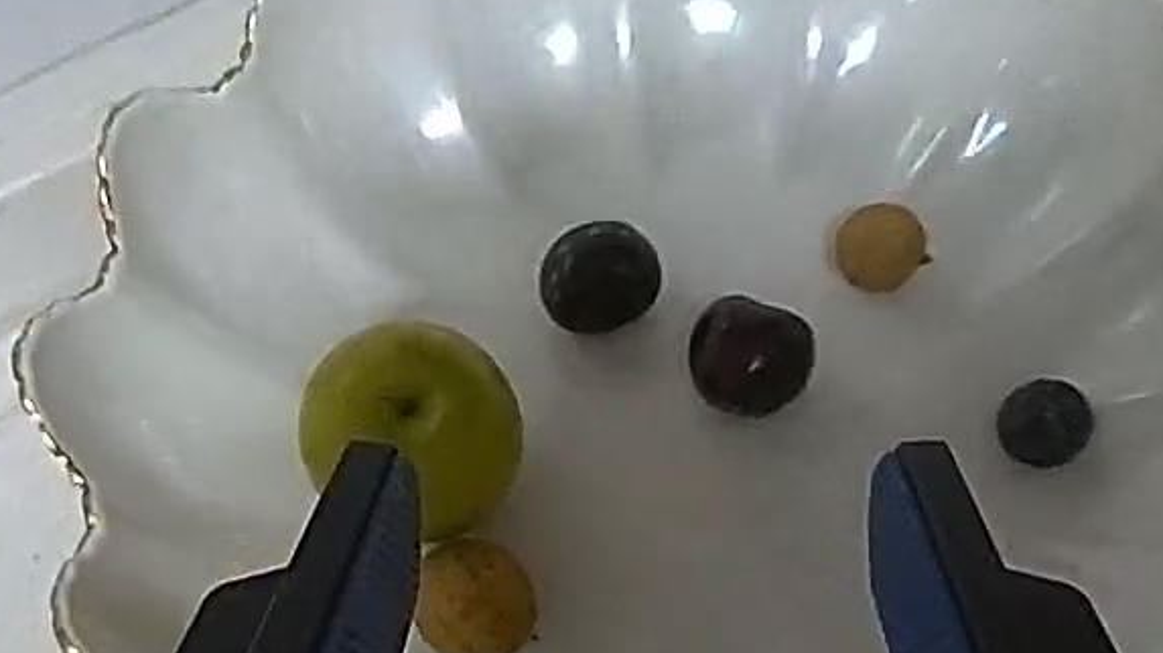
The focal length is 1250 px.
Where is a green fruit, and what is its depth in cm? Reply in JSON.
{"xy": [404, 384], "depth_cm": 24.9}
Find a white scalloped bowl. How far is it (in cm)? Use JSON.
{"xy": [719, 63], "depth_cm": 34.4}
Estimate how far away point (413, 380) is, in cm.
25.0
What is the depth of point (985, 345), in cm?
30.0
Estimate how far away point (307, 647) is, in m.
0.08
